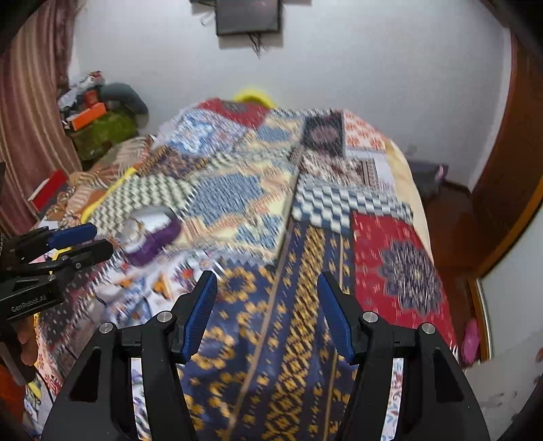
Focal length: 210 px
Query: Pixel column 303, row 73 and pixel column 167, row 165: which of them is farther from the lens? Tell me briefly.
Result: I'd go with pixel column 303, row 73.
Query: Pixel column 194, row 54 — depth? Tell me briefly.
Result: Maybe 1021 mm.
Query: What distance is pixel column 162, row 72 from the camera at? Tell me briefly.
Result: Maybe 1116 mm.
Query: What distance is there between pixel column 194, row 54 and pixel column 303, row 73? Tell me briefly.
Result: Roughly 752 mm.
